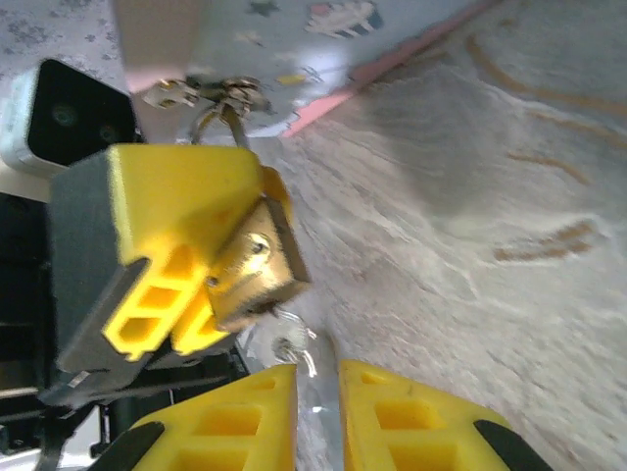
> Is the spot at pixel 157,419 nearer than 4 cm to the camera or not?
No
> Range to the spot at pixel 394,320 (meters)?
The spot at pixel 394,320 sits about 0.133 m away.
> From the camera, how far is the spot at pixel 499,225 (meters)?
Depth: 0.087 m.
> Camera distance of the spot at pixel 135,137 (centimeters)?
I'd say 16.5 cm.
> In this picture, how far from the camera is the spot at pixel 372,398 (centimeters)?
The camera is 7.2 cm from the spot at pixel 372,398.
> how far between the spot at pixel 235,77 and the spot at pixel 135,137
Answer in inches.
It comes to 2.9 in.
